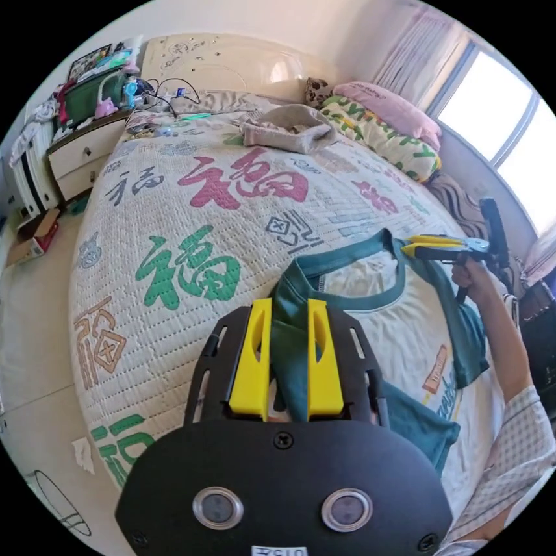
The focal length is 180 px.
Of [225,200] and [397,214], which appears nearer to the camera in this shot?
[225,200]

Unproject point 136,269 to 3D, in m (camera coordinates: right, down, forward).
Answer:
(-0.162, -0.014, 0.173)

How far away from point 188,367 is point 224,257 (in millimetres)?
123

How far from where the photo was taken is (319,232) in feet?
0.836

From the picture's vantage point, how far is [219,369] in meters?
0.071

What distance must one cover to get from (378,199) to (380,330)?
38.1 cm

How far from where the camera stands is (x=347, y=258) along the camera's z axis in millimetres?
235

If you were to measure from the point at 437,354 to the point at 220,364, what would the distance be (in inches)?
12.06

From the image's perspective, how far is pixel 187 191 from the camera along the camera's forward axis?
0.857 ft

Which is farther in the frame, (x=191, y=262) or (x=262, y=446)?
(x=191, y=262)

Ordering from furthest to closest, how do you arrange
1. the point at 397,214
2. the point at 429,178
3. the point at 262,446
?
the point at 429,178 > the point at 397,214 > the point at 262,446

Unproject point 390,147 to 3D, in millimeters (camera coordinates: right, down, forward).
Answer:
(710, -878, 887)

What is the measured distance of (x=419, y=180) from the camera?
0.904 meters

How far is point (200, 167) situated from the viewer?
0.312 meters

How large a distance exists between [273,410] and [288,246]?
0.597ft

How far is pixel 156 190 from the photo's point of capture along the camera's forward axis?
252 mm

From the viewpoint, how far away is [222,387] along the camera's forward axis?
0.063 metres

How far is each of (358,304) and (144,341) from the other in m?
0.228

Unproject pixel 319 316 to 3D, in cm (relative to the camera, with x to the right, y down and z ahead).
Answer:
(2.4, 2.2, 10.1)

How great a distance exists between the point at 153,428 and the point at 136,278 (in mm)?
149

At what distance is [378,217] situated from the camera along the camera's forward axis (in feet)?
1.143

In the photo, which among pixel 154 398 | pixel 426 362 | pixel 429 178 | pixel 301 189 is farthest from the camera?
pixel 429 178

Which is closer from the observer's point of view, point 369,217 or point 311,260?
point 311,260
